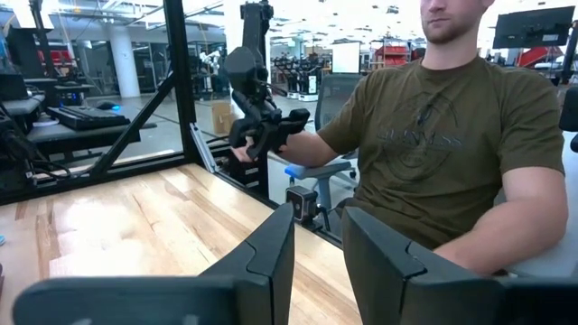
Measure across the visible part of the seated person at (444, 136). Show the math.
Physical span ≈ 43.7 cm
Endpoints: (379, 70), (552, 245)
Span in the image = √((552 − 379)² + (245 − 70)²) = 246 px
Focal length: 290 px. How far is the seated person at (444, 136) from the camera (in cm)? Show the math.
Distance from the camera = focal length × physical span / span in the image = 290 × 43.7 / 246 = 51.5 cm
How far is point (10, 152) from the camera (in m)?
0.537
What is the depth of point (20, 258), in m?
0.409
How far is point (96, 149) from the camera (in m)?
0.908
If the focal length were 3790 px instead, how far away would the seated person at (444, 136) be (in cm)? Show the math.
Distance from the camera = focal length × physical span / span in the image = 3790 × 43.7 / 246 = 673.3 cm
